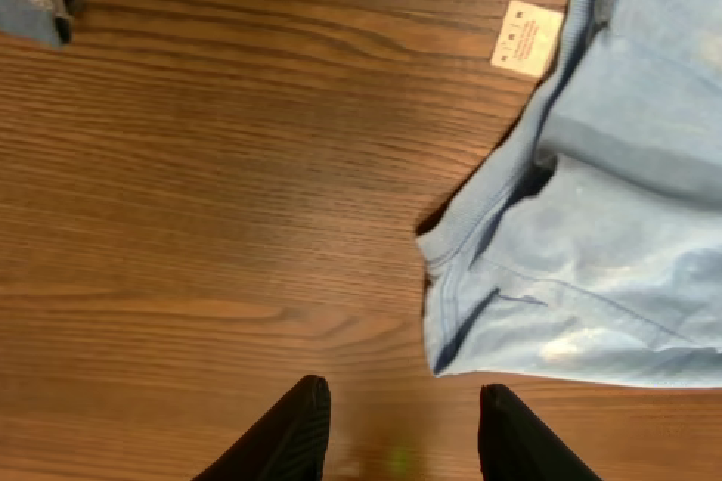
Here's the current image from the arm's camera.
From the end effector fingertips to the blue fabric at (650, 247) it is 20.2 cm.
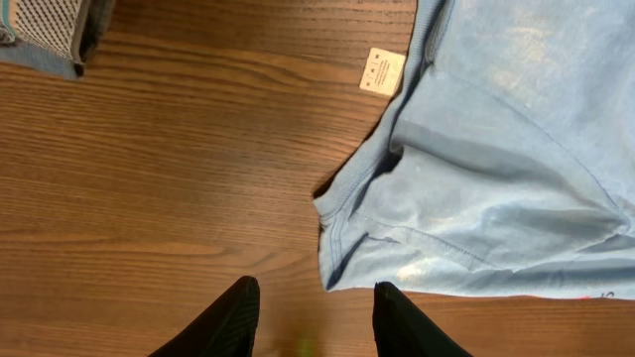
From the end effector fingertips to the small white tag at (384, 62) it is 15.7 cm.
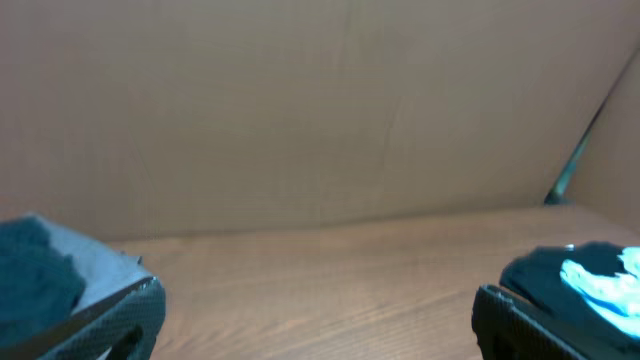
From the end effector fingertips to the black cloth at (41, 280) it is 44.0 cm.
